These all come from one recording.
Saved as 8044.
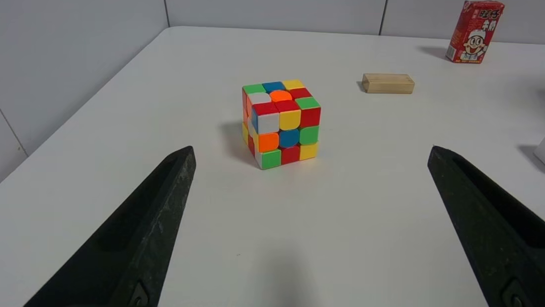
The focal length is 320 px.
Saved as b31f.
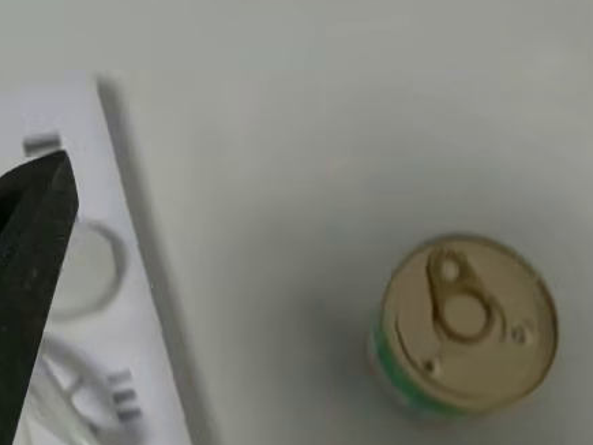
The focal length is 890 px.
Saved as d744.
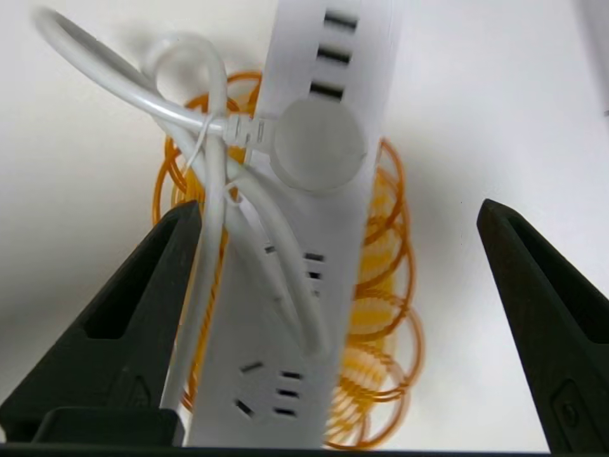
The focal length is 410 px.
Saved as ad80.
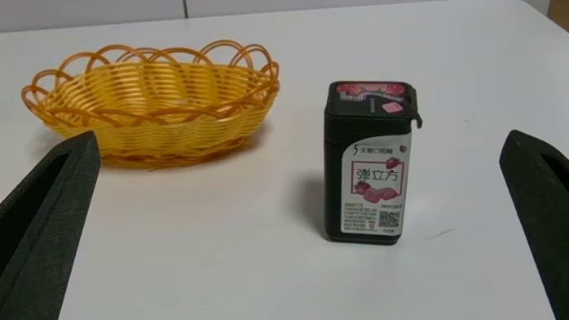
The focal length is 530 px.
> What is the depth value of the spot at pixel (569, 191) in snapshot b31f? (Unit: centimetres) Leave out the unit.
38.9
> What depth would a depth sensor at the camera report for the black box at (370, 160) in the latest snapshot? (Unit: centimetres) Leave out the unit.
27.1
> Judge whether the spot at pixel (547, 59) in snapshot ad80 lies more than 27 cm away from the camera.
Yes.
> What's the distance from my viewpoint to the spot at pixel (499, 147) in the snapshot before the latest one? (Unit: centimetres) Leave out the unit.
29.7
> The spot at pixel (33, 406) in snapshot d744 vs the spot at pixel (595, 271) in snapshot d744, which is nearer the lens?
spot at pixel (33, 406) in snapshot d744
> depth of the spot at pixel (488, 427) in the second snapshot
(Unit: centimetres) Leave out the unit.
34.1
